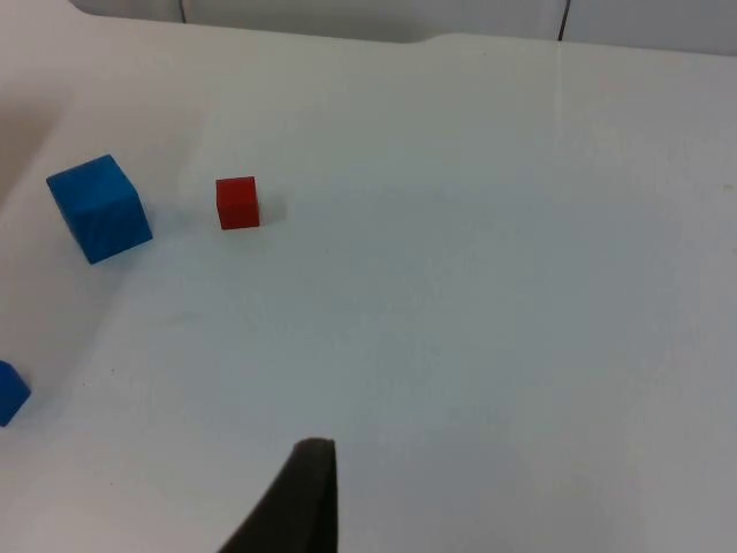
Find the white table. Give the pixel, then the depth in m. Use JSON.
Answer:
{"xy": [484, 288], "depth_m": 0.515}

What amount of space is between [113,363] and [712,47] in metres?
0.649

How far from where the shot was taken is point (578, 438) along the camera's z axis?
437mm

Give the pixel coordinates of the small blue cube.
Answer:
(9, 392)

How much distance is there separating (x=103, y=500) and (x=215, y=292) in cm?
16.3

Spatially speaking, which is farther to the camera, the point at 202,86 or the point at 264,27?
the point at 264,27

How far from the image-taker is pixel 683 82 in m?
0.687

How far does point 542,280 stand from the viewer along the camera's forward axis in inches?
20.51

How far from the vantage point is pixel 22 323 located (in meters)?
0.488

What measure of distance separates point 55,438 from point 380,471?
199 mm

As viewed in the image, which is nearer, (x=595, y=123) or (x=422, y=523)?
(x=422, y=523)

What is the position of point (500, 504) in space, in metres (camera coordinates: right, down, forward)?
(0.077, 0.121, 0.409)

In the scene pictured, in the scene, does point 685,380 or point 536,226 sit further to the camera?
point 536,226

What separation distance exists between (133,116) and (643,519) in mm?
524

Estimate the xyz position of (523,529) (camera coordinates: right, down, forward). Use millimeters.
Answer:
(88, 132, 400)

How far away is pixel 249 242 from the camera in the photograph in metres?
0.541

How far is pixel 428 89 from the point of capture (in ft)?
2.214

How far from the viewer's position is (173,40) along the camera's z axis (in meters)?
0.721

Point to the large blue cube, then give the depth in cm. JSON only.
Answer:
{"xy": [99, 207], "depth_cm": 49.3}

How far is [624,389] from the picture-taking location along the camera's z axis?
46.0cm
